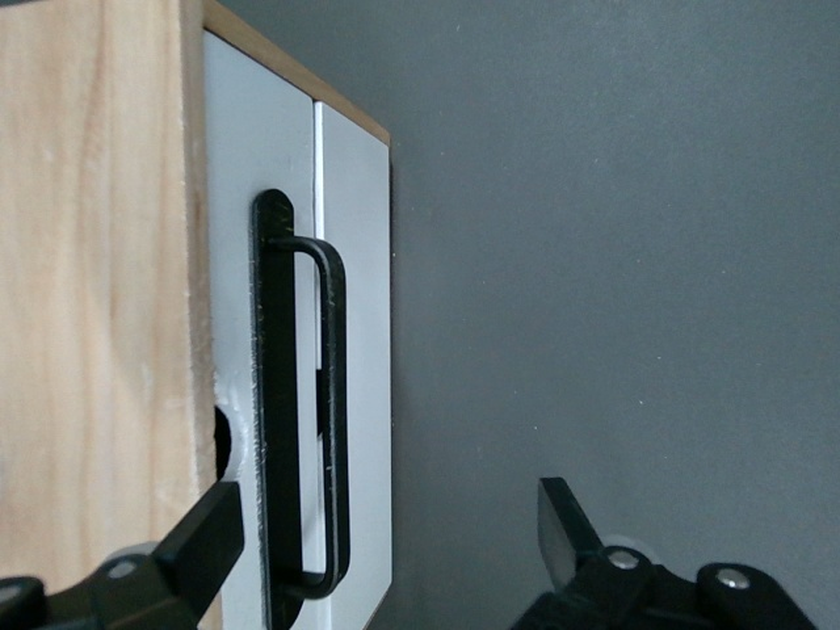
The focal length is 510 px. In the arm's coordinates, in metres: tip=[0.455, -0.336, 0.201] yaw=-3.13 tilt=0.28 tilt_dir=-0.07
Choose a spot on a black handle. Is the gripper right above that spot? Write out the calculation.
Black handle: pixel (328, 394)
Where the gripper would land: (492, 387)
Offset right in the image: about -0.048 m
Offset up in the image: about 0.026 m
Image right, in the arm's axes = (cos(yaw), sin(yaw)) = (cos(-3.13), sin(-3.13)) = (-1.000, -0.012)
Image up, in the arm's axes = (-sin(yaw), cos(yaw)) = (0.012, -1.000)
Move = offset right * image right + offset up * image up = -0.048 * (-1.000, -0.012) + 0.026 * (0.012, -1.000) = (0.048, -0.025) m
Goal = tip + move = (0.455, -0.336) + (0.048, -0.025) = (0.503, -0.361) m
Length of the move = sqrt(0.048^2 + (-0.025)^2) = 0.054 m
Lined up (within 0.02 m)? 0.054 >= 0.02, so no
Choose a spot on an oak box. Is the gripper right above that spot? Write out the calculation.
Oak box: pixel (92, 263)
Where the gripper would land: (492, 387)
Offset right in the image: about -0.118 m
Offset up in the image: about 0.083 m
Image right, in the arm's axes = (cos(yaw), sin(yaw)) = (cos(-3.13), sin(-3.13)) = (-1.000, -0.012)
Image up, in the arm's axes = (-sin(yaw), cos(yaw)) = (0.012, -1.000)
Move = offset right * image right + offset up * image up = -0.118 * (-1.000, -0.012) + 0.083 * (0.012, -1.000) = (0.119, -0.082) m
Goal = tip + move = (0.455, -0.336) + (0.119, -0.082) = (0.574, -0.418) m
Length of the move = sqrt(0.119^2 + (-0.082)^2) = 0.145 m
Lined up (within 0.02 m)? 0.145 >= 0.02, so no
